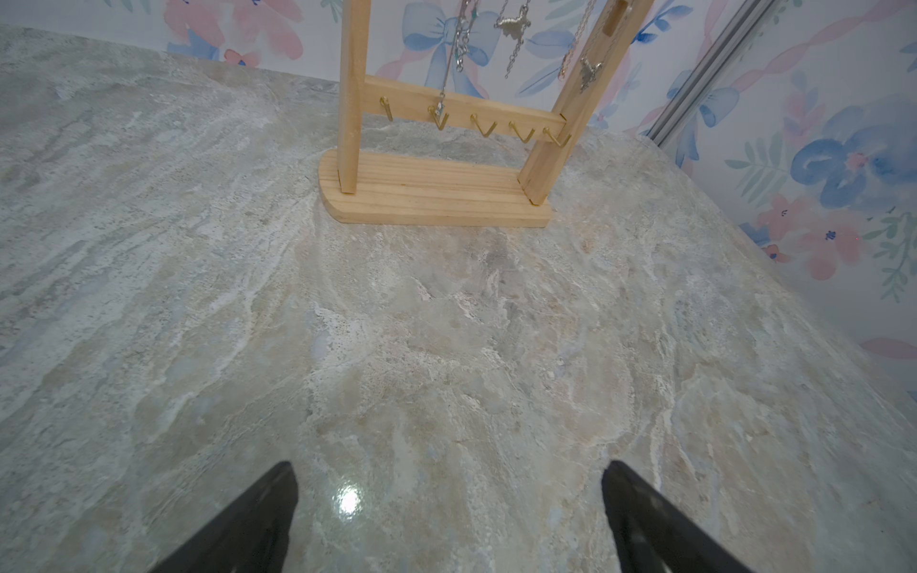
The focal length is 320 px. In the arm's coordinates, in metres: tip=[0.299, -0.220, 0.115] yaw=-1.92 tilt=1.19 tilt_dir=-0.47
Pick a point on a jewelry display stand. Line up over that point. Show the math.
Jewelry display stand: at (377, 187)
Spot straight below the gripper: (396, 521)
Offset right in the image ≈ -0.049 m
Offset up in the image ≈ 0.243 m
Image right, in the arm's axes = (cos(yaw), sin(yaw)) = (cos(-1.92), sin(-1.92)) = (-0.342, -0.940)
Image up, in the arm's axes = (-sin(yaw), cos(yaw)) = (0.940, -0.342)
Move = offset right × image right + offset up × image up = -0.049 × (-0.342, -0.940) + 0.243 × (0.940, -0.342) = (0.245, -0.037) m
Goal = tip + move = (0.299, -0.220) + (0.245, -0.037) = (0.544, -0.257) m
Distance to move = √(0.245² + (-0.037)²) = 0.248 m
Lined up before moving (within 0.02 m)? 0.248 ≥ 0.02, so no
